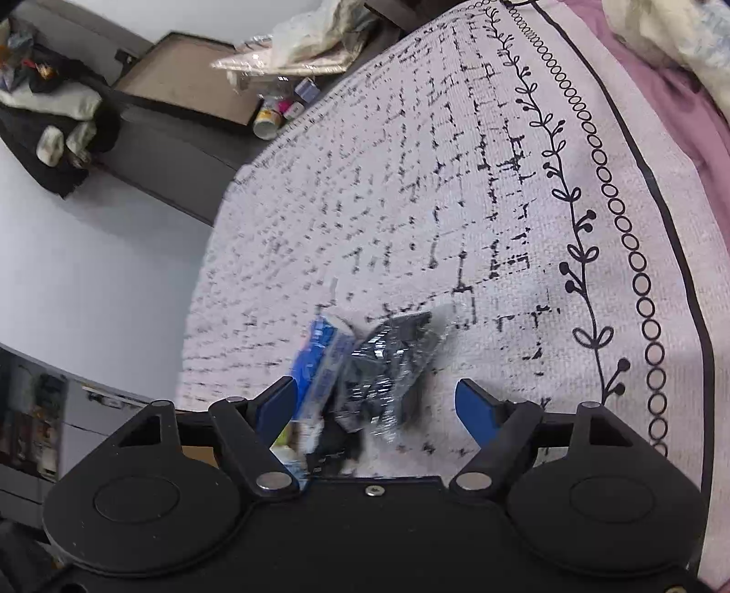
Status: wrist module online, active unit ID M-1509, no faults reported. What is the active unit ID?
M-1509

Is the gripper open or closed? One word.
Open

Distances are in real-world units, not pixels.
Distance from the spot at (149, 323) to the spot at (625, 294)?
158.0 centimetres or so.

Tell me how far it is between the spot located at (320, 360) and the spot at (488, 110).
Close to 21.9 centimetres.

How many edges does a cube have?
A cube has twelve edges.

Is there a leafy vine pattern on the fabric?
Yes, a black leafy vine runs along the fabric.

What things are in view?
Patterned fabric, clear plastic-wrapped item, blue-and-white item, dark clothing, shallow tray, pink fabric, gripper

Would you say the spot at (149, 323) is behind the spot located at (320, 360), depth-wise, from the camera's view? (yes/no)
yes

